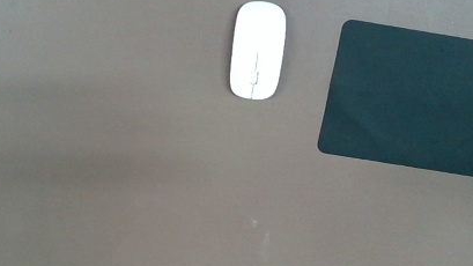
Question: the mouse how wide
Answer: roughly 0.061m

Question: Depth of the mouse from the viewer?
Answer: roughly 0.517m

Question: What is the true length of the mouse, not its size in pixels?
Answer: roughly 0.113m

